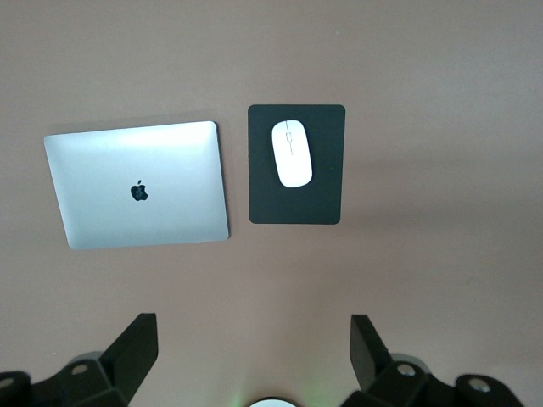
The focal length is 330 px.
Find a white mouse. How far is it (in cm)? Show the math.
Location: (289, 137)
Endpoints: (285, 121), (298, 187)
Apparent size = sqrt((298 - 285)^2 + (187 - 121)^2) = 67 px
Physical size: about 11.1 cm
Distance = focal length * physical size / apparent size = 330 * 11.1 / 67 = 54.7 cm
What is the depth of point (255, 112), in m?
0.555
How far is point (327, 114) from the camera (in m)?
0.554
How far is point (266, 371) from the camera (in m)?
0.671
